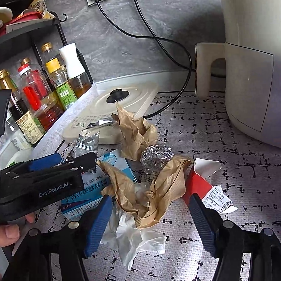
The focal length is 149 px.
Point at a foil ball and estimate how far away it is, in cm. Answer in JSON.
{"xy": [156, 156], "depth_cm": 16.4}
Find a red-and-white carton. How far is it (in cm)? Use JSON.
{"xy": [200, 184], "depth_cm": 12.9}
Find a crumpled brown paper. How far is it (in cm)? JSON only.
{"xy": [157, 194], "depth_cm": 12.8}
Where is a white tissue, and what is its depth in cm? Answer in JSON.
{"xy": [135, 235], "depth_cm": 12.7}
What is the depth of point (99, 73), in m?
0.387
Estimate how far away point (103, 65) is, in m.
0.366
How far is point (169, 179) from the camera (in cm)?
12.3
